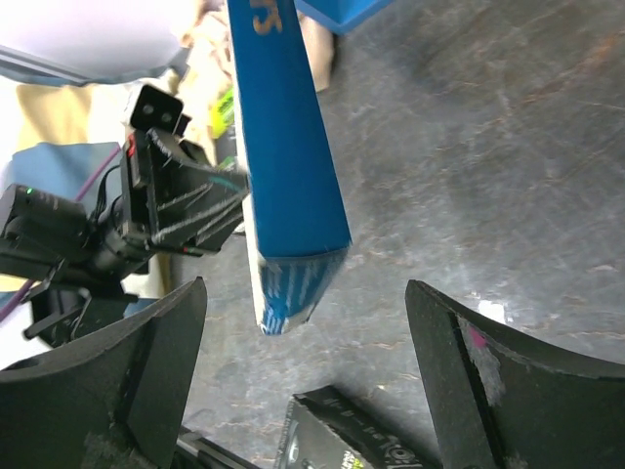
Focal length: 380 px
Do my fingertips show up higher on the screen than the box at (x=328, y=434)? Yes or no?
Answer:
Yes.
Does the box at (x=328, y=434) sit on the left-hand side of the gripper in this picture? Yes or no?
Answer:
no
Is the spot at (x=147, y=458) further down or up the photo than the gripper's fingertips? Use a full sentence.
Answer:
In the photo, the spot at (x=147, y=458) appears further down.
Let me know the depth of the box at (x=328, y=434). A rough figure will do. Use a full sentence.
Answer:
Along the camera's viewing axis, the box at (x=328, y=434) is 33 cm out.
